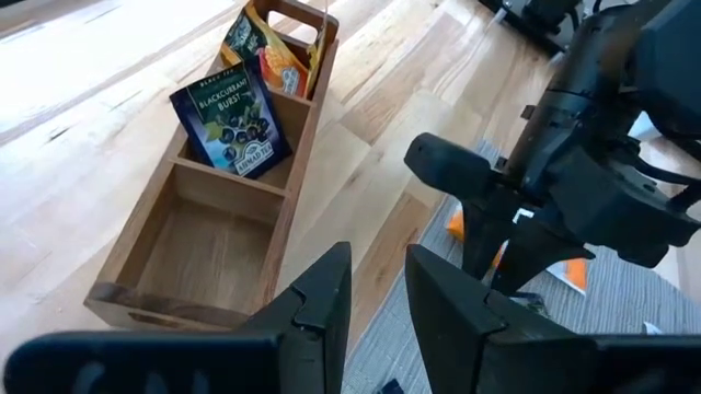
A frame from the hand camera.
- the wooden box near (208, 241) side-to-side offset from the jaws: 10.3 cm to the left
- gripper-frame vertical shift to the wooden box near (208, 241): 4.7 cm down
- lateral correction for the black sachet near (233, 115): left
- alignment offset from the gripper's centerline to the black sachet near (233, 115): 8.7 cm to the left / 2.9 cm up
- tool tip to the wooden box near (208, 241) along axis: 10.7 cm
